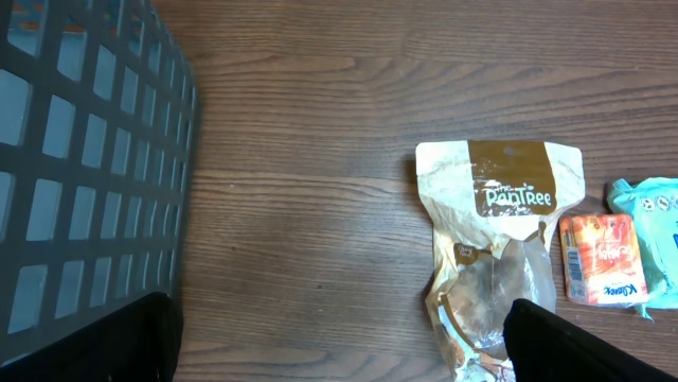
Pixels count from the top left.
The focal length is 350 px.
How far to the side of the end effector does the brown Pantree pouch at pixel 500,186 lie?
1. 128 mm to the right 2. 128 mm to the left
1
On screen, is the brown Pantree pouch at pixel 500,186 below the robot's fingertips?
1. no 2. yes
1
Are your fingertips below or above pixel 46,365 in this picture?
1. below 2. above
2
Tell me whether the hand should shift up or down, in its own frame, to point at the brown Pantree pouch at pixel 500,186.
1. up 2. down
2
